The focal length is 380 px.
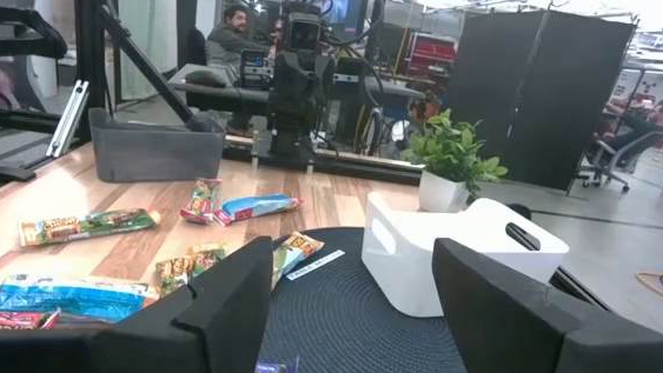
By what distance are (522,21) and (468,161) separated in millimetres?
3736

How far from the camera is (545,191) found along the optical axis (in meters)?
4.02

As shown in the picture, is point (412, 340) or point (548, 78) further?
point (548, 78)

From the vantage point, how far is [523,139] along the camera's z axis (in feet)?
12.26

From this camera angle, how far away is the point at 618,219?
360.2cm

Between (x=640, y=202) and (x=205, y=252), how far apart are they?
5.20 m

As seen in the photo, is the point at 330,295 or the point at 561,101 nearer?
the point at 330,295

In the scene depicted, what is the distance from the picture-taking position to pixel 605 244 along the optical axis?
9.998 ft

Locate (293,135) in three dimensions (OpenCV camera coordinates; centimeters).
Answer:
(-7.3, -9.8, 74.0)

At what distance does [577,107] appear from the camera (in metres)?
3.56

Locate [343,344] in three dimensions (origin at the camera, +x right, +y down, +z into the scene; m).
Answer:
(0.010, 0.139, 0.337)

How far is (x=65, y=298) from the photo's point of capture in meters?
0.29

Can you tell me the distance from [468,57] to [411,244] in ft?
13.54

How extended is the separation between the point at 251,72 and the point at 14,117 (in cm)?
67.0

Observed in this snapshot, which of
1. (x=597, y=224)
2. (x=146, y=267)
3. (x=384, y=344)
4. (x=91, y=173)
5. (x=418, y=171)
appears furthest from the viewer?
(x=597, y=224)

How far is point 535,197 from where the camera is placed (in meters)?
3.80

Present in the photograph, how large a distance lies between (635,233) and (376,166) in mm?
3645

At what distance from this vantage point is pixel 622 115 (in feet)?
13.27

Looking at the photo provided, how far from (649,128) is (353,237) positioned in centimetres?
476.9

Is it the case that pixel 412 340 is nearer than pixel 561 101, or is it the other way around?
pixel 412 340

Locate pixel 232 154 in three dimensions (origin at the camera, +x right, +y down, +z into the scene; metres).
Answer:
(-0.194, -0.062, 0.743)

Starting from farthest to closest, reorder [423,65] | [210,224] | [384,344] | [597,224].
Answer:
[423,65]
[597,224]
[210,224]
[384,344]

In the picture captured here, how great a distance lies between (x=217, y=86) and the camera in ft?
3.63
